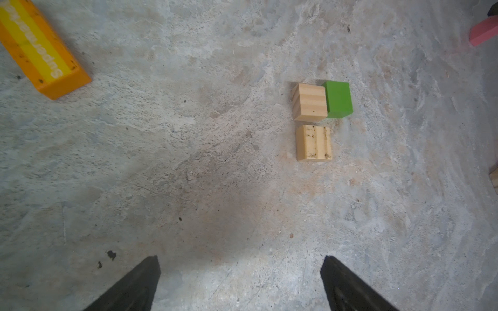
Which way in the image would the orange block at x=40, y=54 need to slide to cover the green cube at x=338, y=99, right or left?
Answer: right
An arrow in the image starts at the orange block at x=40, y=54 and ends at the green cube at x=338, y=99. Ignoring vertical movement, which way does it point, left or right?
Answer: right
